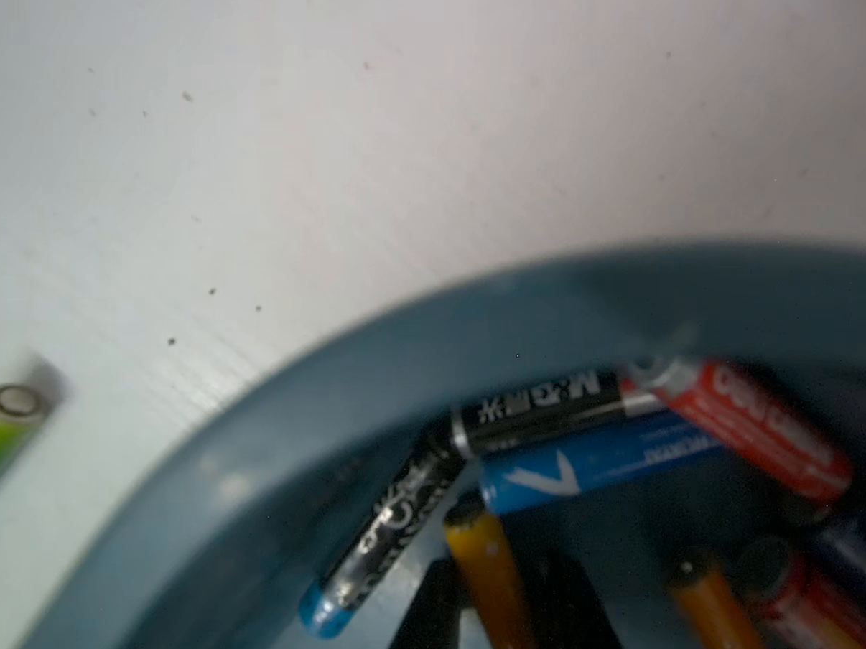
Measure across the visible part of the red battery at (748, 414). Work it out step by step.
True span ≈ 1.0 cm
Opposite edges: (727, 446), (766, 390)
Apparent span = √((766 − 727)² + (446 − 390)²) = 68 px
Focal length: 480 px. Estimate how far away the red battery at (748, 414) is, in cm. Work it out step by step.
Depth = focal length × true span / apparent span = 480 × 1.0 / 68 = 7.1 cm
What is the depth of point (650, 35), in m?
0.077
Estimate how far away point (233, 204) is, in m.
0.085
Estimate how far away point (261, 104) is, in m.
0.082
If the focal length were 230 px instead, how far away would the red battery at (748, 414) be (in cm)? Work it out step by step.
Depth = focal length × true span / apparent span = 230 × 1.0 / 68 = 3.4 cm
